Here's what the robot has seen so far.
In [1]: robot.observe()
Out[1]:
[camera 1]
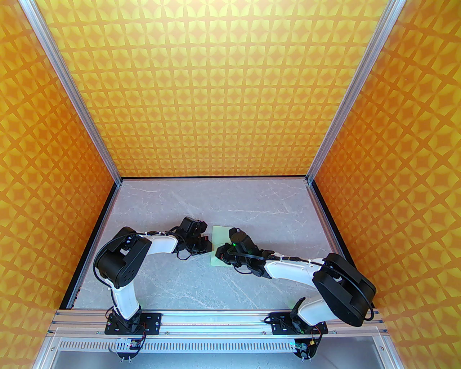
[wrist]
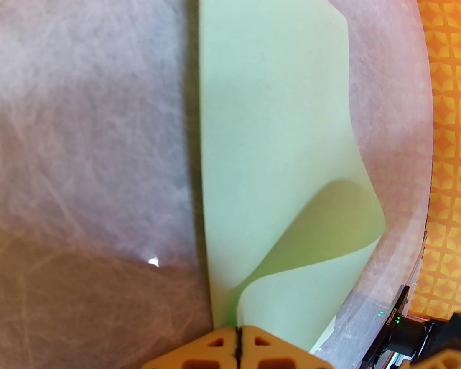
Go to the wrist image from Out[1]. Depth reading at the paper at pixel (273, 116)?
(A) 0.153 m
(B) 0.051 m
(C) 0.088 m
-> (C) 0.088 m
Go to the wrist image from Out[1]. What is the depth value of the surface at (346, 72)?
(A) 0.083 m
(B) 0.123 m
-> (B) 0.123 m
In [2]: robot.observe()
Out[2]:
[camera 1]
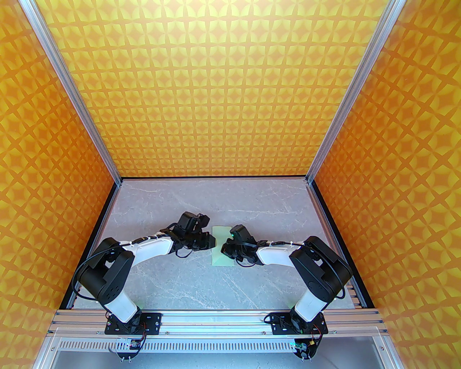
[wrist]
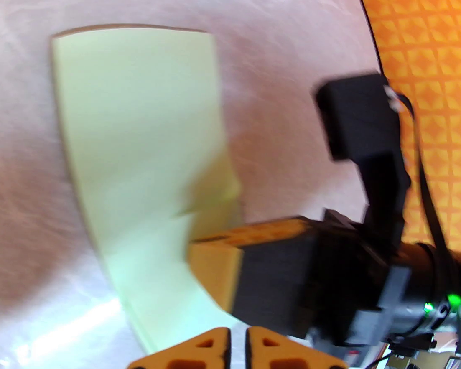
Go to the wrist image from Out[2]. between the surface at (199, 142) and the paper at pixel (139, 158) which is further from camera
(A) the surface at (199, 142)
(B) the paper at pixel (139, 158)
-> (A) the surface at (199, 142)
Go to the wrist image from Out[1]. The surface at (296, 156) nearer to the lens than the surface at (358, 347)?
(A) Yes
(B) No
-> (A) Yes
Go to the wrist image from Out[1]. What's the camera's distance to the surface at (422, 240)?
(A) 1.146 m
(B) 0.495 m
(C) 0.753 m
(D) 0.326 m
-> (B) 0.495 m
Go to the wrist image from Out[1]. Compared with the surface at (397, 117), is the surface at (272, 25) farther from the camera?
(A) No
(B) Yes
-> (A) No
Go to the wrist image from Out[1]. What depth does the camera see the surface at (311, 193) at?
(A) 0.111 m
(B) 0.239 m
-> (A) 0.111 m
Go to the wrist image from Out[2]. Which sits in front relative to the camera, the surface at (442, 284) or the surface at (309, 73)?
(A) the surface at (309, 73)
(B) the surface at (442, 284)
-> (B) the surface at (442, 284)
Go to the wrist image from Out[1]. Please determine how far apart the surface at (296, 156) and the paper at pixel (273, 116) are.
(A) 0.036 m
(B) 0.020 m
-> (B) 0.020 m
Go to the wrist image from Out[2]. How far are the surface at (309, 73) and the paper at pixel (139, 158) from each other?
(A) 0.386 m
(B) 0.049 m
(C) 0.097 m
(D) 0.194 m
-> (D) 0.194 m
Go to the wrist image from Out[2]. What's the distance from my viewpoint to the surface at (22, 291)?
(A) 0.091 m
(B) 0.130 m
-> (A) 0.091 m
